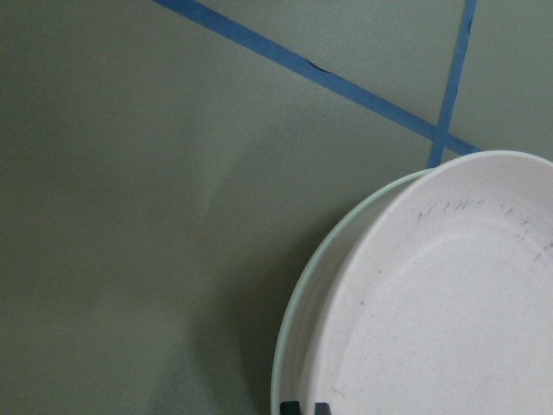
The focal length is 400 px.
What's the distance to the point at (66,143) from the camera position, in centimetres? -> 17.4
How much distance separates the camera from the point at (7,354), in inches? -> 6.5
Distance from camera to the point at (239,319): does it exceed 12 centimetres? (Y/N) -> Y
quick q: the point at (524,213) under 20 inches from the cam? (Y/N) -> Y
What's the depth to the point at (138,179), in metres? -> 0.185
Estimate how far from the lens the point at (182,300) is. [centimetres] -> 19.3
